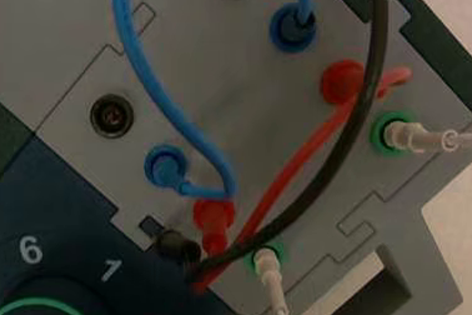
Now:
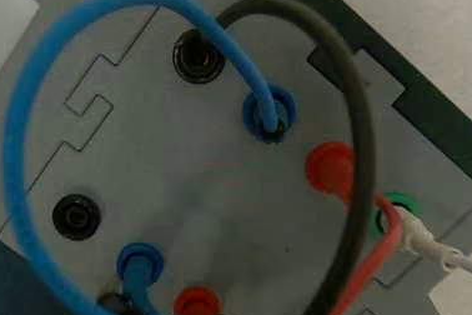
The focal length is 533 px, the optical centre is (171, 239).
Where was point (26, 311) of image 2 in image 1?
[54, 209]
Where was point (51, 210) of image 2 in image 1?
[90, 108]
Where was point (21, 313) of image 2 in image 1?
[49, 210]
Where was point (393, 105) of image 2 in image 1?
[400, 31]
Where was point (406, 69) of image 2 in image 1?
out of view
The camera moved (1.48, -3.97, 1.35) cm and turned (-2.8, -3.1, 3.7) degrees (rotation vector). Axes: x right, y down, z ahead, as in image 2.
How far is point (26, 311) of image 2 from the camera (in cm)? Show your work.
In image 1: (54, 209)
Lens distortion: small
Corrected for the turn = (54, 209) rotated by (2.8, 3.1, -3.7) degrees = (81, 190)
Parallax in y = 190 - 311 = -121 px
Pixels from centre = 190 - 239 = -49 px
Depth = (focal length * move down - pixels from centre * move ahead) / parallax = (533 * (-3.97) - (-49) * 1.35) / (-121) = (-2116.01 - (-66.15)) / (-121) = -2049.86 / (-121) = 16.9 cm
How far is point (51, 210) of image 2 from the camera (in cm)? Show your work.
In image 1: (90, 108)
Lens distortion: small
Corrected for the turn = (90, 108) rotated by (2.8, 3.1, -3.7) degrees = (109, 86)
Parallax in y = 86 - 210 = -124 px
Pixels from centre = 86 - 239 = -153 px
Depth = (focal length * move down - pixels from centre * move ahead) / parallax = (533 * (-3.97) - (-153) * 1.35) / (-124) = (-2116.01 - (-206.55)) / (-124) = -1909.46 / (-124) = 15.4 cm
